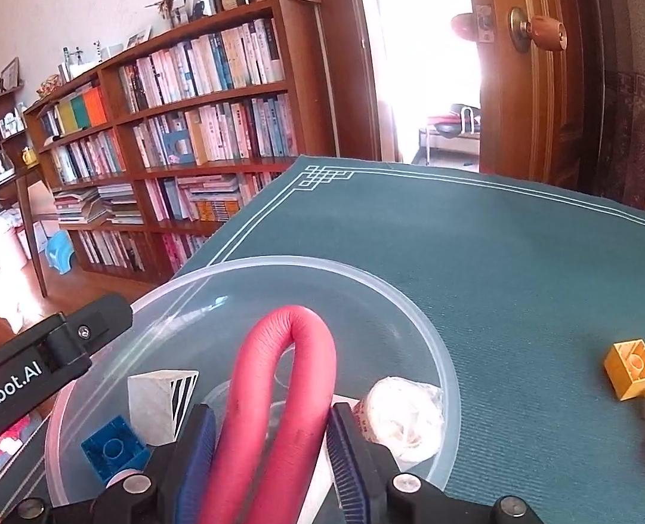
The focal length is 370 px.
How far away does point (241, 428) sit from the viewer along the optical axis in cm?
9.8

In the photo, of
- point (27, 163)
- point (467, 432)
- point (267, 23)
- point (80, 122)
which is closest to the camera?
point (467, 432)

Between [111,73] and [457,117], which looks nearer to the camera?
[111,73]

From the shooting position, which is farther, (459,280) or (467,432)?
(459,280)

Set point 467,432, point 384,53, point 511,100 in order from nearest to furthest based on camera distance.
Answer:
point 467,432 < point 511,100 < point 384,53

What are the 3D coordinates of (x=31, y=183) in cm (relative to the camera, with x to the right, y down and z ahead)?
(-159.6, -52.5, 155.6)

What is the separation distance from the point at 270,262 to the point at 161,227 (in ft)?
4.51

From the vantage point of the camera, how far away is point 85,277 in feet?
5.89

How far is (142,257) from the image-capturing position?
1642 millimetres

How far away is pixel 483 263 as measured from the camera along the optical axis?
28.8cm

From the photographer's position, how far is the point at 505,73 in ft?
1.32

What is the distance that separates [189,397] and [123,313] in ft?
0.27

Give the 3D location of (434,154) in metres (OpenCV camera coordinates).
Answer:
(0.950, -0.915, 2.887)

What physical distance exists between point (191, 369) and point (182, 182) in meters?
1.26

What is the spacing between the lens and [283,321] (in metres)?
0.13

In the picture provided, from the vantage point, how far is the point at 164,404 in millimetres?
172

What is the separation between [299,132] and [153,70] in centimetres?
64.2

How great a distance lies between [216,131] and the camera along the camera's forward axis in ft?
3.82

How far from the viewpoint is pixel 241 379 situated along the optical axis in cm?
11.1

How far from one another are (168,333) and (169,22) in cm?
132.0

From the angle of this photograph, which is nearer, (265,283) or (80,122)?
(265,283)

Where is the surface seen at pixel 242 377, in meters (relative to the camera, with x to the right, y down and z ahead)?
(-0.025, 0.037, 0.111)

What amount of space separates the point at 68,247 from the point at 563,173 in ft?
8.02
